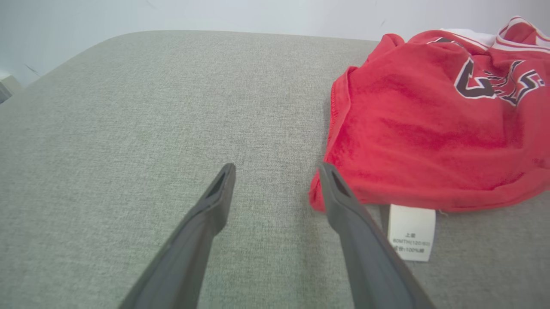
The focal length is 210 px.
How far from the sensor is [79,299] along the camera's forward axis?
0.359ft

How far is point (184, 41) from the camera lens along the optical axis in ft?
1.026

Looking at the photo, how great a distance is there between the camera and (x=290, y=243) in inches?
5.08

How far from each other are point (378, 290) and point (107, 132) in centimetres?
22.0

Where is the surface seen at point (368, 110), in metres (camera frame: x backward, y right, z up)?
(-0.167, 0.075, 0.043)

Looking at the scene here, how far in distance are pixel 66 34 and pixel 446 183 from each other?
0.897m

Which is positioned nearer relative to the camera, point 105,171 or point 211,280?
point 211,280

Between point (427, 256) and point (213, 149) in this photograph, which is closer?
point (427, 256)

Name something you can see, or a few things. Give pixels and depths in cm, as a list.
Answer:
- garment [429,137]: 15.8 cm

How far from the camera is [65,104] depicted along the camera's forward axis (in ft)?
0.665

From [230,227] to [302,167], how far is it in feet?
0.222

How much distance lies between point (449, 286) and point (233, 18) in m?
0.626

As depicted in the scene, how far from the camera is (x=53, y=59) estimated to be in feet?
1.922

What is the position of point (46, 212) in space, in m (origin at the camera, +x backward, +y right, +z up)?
(-0.134, -0.158, -0.034)

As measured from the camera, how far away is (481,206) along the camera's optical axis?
0.134 metres

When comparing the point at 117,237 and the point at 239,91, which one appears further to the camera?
the point at 239,91

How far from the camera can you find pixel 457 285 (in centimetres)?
11.8

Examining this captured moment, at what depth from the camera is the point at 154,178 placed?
0.150m
